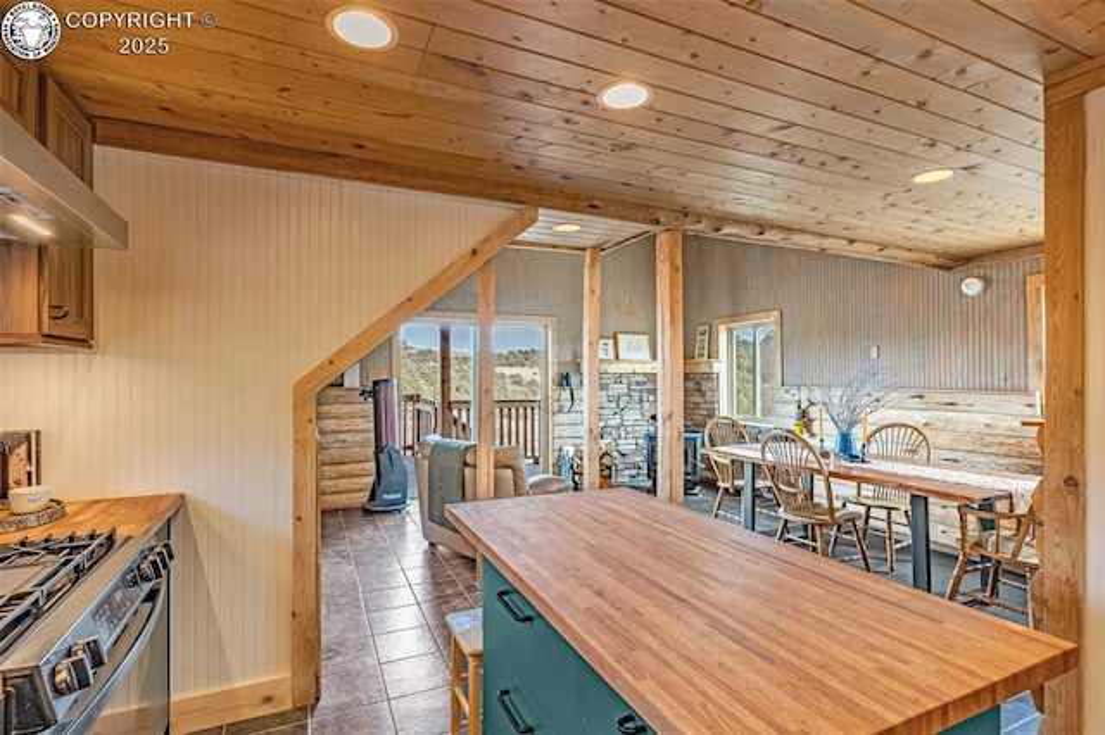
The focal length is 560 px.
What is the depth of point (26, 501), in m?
1.790
